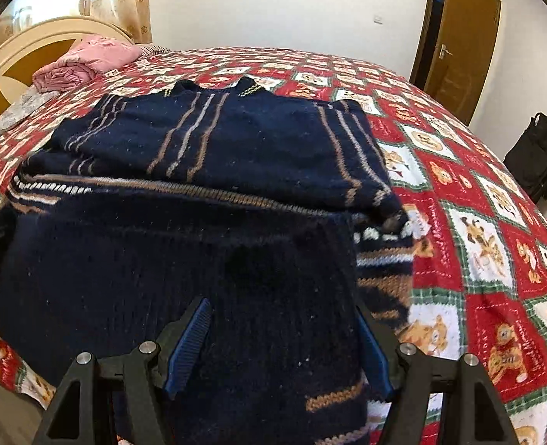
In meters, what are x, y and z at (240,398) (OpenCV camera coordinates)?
(-0.015, 0.075, 0.081)

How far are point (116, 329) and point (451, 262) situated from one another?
8.80 inches

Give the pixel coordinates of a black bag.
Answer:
(540, 161)

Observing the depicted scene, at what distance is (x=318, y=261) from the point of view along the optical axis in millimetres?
116

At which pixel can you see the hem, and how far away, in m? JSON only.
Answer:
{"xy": [196, 261], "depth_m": 0.125}

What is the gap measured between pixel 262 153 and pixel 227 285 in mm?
99

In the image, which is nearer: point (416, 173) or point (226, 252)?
point (226, 252)

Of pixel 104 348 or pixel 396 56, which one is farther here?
pixel 396 56

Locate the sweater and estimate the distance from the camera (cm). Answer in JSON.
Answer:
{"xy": [235, 145], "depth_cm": 17.4}

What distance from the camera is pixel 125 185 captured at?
0.547ft

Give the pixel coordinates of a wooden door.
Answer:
[463,48]

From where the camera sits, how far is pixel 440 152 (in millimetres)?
258

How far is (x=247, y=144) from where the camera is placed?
0.576ft

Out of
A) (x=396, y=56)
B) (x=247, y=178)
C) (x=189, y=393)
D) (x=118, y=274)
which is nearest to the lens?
(x=189, y=393)

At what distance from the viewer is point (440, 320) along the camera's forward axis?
0.117 meters

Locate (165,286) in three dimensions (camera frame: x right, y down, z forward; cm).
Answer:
(-5.8, 3.4, 11.5)

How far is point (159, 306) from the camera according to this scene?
0.108 m

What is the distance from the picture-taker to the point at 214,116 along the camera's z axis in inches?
8.26

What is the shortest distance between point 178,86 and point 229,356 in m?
0.366

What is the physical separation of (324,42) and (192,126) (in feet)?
7.123

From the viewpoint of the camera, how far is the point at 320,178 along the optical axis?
0.156 m
